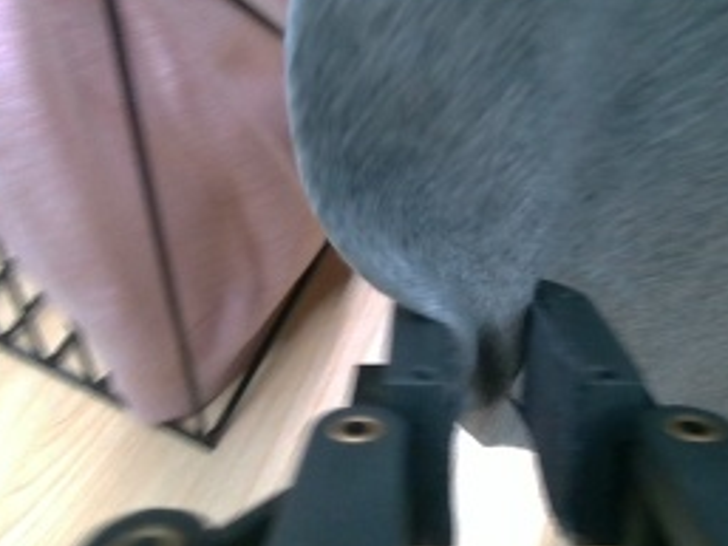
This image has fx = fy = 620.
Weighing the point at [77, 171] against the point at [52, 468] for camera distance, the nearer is the point at [77, 171].
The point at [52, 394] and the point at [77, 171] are 15.8 cm apart.
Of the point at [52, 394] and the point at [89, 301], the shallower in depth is the point at [89, 301].
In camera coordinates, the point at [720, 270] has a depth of 12.2 cm.
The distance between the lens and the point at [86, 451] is 27.9 cm.
